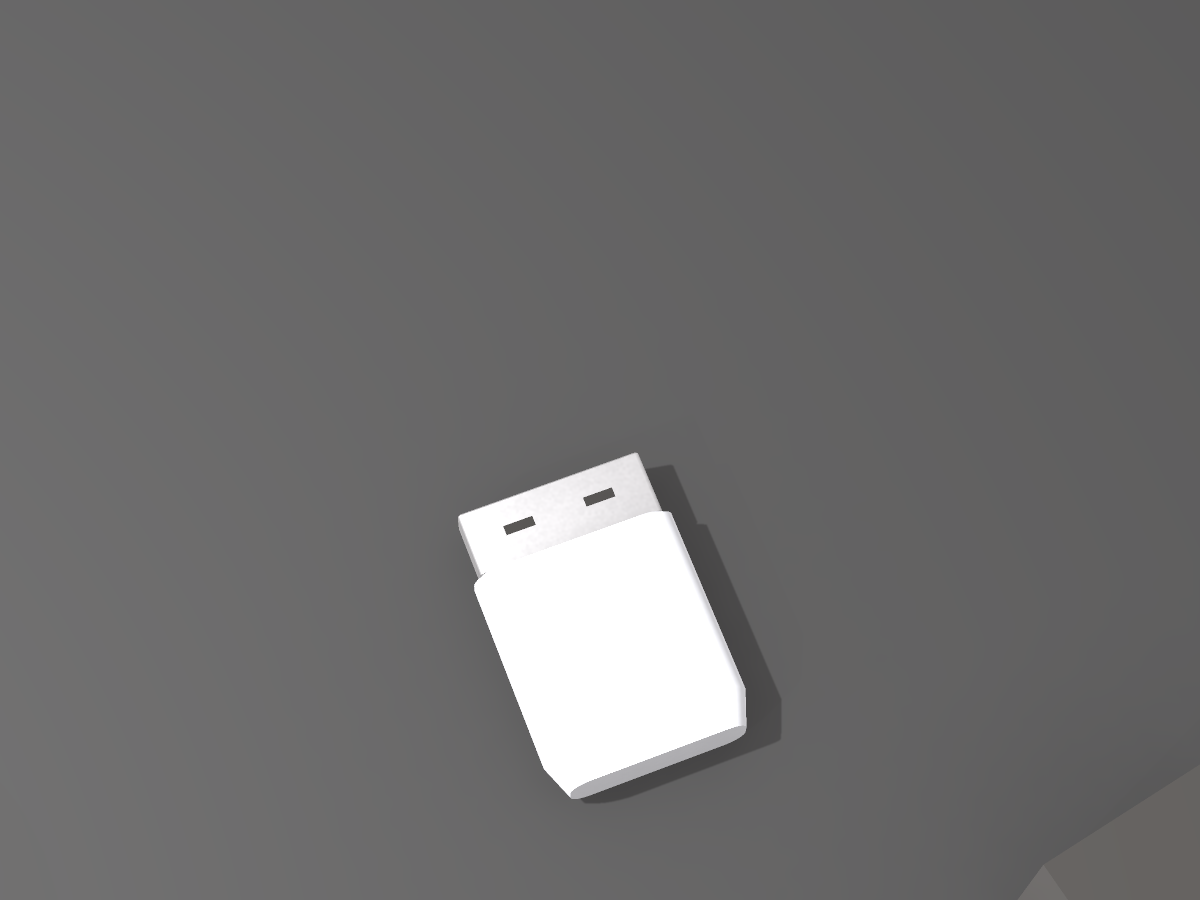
How far should the jaws open to grab the plug? Reply in plain English.
Answer: I'd say 1.4 inches.
So how long's the plug? Reply in plain English.
Answer: I'd put the plug at 2.0 inches.
Quick one: depth of the plug? Reply in plain English.
Answer: Somewhere near 16.7 inches.
